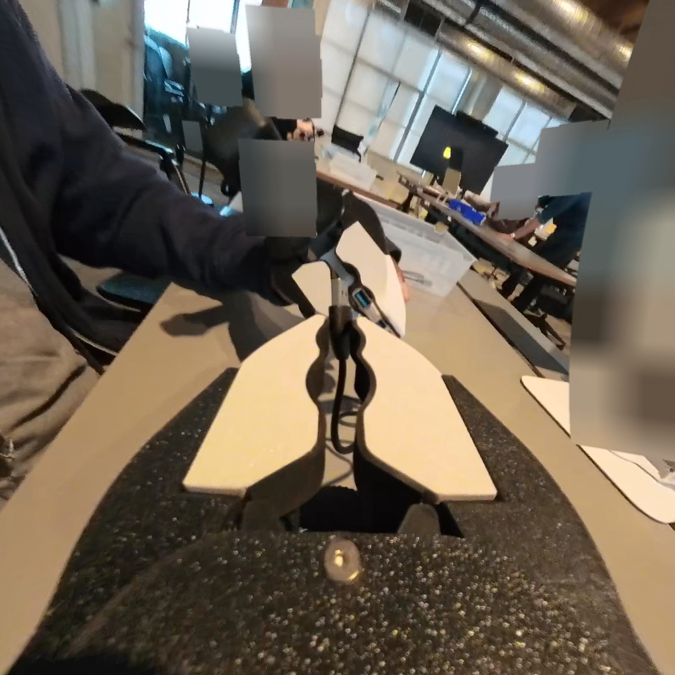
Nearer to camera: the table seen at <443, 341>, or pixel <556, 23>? That's the table seen at <443, 341>.
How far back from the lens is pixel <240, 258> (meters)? The depth is 0.346 meters.
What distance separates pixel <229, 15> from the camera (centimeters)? 440.2 centimeters from the camera.
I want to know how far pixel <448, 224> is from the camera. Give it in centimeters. Close to 355.6 centimeters.
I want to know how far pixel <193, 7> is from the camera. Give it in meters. Estimated at 3.920 meters.
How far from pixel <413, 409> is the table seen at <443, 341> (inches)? Roughly 18.1 inches.
